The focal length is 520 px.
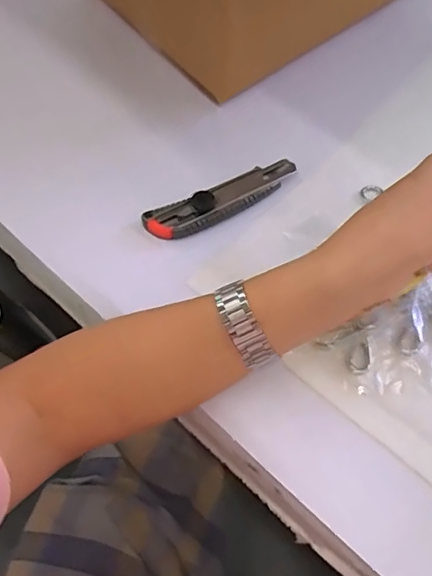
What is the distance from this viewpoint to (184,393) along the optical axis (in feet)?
1.205

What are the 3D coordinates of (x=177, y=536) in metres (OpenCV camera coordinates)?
(-0.040, 0.256, 0.511)

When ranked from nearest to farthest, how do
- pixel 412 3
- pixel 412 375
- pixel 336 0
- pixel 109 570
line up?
pixel 412 375 → pixel 109 570 → pixel 412 3 → pixel 336 0

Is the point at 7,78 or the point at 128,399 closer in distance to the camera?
the point at 128,399

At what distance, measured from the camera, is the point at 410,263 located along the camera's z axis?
12.90 inches

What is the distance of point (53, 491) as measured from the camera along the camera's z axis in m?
0.523

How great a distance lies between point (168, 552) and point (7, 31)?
785mm

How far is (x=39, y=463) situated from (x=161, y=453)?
0.579 feet

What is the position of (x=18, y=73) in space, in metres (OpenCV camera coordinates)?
(-0.330, -0.355, 0.911)

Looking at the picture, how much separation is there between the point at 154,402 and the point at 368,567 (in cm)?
19.8

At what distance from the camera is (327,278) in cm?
32.5

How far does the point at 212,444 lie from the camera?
416 mm

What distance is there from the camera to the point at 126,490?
50.2 cm

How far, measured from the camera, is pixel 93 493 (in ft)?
1.633

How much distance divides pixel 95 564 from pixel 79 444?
16.1 cm

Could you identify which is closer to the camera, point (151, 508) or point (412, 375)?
point (412, 375)

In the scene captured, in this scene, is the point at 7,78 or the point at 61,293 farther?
the point at 7,78

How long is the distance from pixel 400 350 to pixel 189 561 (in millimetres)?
309

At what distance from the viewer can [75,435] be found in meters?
0.372

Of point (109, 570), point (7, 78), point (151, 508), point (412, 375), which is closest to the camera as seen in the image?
point (412, 375)

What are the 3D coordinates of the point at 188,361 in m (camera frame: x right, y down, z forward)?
(-0.019, 0.052, 0.358)

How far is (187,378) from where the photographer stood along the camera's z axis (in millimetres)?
362

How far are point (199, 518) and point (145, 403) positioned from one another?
0.748 feet
